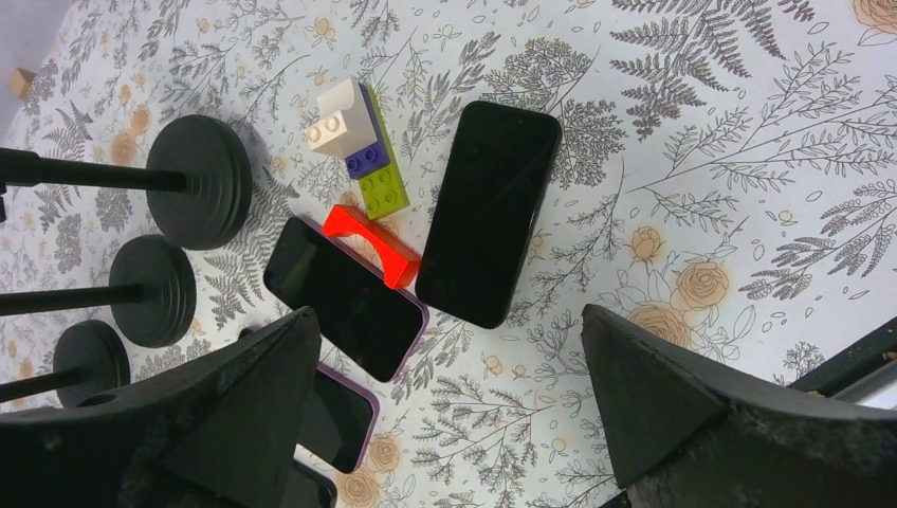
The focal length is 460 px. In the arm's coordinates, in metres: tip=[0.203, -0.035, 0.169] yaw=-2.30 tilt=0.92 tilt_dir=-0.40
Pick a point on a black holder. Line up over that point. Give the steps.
Black holder: at (195, 179)
Where the gripper would land: (552, 280)
Gap right in the picture ≈ -0.282 m
Gap up in the picture ≈ 0.080 m
Picture right, in the arm's axes = (cos(yaw), sin(yaw)) = (cos(-2.30), sin(-2.30)) = (-0.666, -0.746)
Picture up, in the arm's axes = (-sin(yaw), cos(yaw)) = (0.746, -0.666)
Move = gap right × picture right + gap up × picture up = -0.282 × (-0.666, -0.746) + 0.080 × (0.746, -0.666) = (0.247, 0.157) m
Goal = tip + move = (0.203, -0.035) + (0.247, 0.157) = (0.450, 0.122) m
Length of the move = √(0.247² + 0.157²) = 0.293 m
Lined up already (within 0.02 m)? 0.293 ≥ 0.02, so no
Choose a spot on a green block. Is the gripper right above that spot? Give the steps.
Green block: at (384, 195)
Where the gripper would land: (552, 280)
Gap right in the picture ≈ -0.119 m
Gap up in the picture ≈ 0.061 m
Picture right, in the arm's axes = (cos(yaw), sin(yaw)) = (cos(-2.30), sin(-2.30)) = (-0.666, -0.746)
Picture up, in the arm's axes = (-sin(yaw), cos(yaw)) = (0.746, -0.666)
Move = gap right × picture right + gap up × picture up = -0.119 × (-0.666, -0.746) + 0.061 × (0.746, -0.666) = (0.125, 0.048) m
Goal = tip + move = (0.203, -0.035) + (0.125, 0.048) = (0.328, 0.013) m
Length of the move = √(0.125² + 0.048²) = 0.134 m
Lined up (within 0.02 m)? 0.134 ≥ 0.02, so no
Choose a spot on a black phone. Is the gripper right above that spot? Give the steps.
Black phone: at (506, 143)
Where the gripper would land: (552, 280)
Gap right in the picture ≈ -0.027 m
Gap up in the picture ≈ 0.091 m
Picture right, in the arm's axes = (cos(yaw), sin(yaw)) = (cos(-2.30), sin(-2.30)) = (-0.666, -0.746)
Picture up, in the arm's axes = (-sin(yaw), cos(yaw)) = (0.746, -0.666)
Move = gap right × picture right + gap up × picture up = -0.027 × (-0.666, -0.746) + 0.091 × (0.746, -0.666) = (0.086, -0.040) m
Goal = tip + move = (0.203, -0.035) + (0.086, -0.040) = (0.289, -0.075) m
Length of the move = √(0.086² + (-0.040)²) = 0.095 m
Lined up (within 0.02 m)? 0.095 ≥ 0.02, so no
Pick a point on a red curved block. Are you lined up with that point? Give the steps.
Red curved block: at (347, 221)
Where the gripper would land: (552, 280)
Gap right in the picture ≈ -0.144 m
Gap up in the picture ≈ 0.042 m
Picture right, in the arm's axes = (cos(yaw), sin(yaw)) = (cos(-2.30), sin(-2.30)) = (-0.666, -0.746)
Picture up, in the arm's axes = (-sin(yaw), cos(yaw)) = (0.746, -0.666)
Move = gap right × picture right + gap up × picture up = -0.144 × (-0.666, -0.746) + 0.042 × (0.746, -0.666) = (0.127, 0.079) m
Goal = tip + move = (0.203, -0.035) + (0.127, 0.079) = (0.330, 0.044) m
Length of the move = √(0.127² + 0.079²) = 0.150 m
Lined up (within 0.02 m)? 0.150 ≥ 0.02, so no
